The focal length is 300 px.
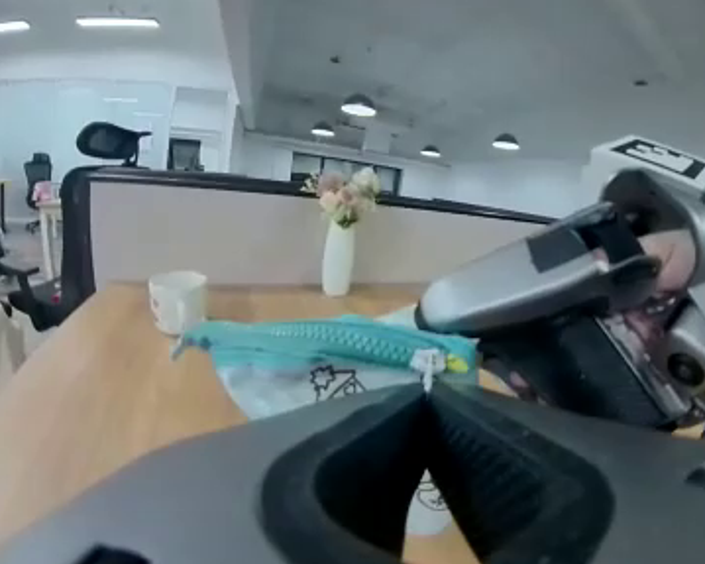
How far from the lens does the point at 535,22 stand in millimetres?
2173

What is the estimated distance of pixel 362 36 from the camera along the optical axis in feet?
10.563

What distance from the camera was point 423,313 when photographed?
0.126 meters

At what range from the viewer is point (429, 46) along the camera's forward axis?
3.185 meters

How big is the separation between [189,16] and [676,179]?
207.29 inches

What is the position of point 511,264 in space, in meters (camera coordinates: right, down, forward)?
(0.064, -0.006, 0.109)

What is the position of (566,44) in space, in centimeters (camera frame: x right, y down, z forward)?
(251.9, -293.7, 231.4)

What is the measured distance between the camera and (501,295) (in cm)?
10.6

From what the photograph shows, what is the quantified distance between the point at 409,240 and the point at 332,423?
816 millimetres

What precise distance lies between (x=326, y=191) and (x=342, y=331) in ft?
1.731

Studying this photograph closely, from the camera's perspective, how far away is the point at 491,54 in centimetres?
301.8

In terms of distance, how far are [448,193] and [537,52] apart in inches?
164.77

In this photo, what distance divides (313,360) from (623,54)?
185.70 inches

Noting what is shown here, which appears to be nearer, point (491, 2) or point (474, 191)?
point (491, 2)

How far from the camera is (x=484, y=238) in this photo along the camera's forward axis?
959 mm

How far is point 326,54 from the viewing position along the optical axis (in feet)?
12.359

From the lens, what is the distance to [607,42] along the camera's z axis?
6.451 ft

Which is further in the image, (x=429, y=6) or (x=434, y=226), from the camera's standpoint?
(x=429, y=6)

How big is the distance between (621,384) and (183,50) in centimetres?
548.3

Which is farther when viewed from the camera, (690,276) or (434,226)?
(434,226)

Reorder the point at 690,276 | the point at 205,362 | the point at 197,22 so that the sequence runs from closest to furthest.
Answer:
the point at 690,276, the point at 205,362, the point at 197,22

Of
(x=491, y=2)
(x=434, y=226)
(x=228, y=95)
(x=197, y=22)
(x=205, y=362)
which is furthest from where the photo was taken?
(x=228, y=95)

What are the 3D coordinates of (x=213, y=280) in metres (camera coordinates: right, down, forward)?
(-0.346, 0.000, 0.734)
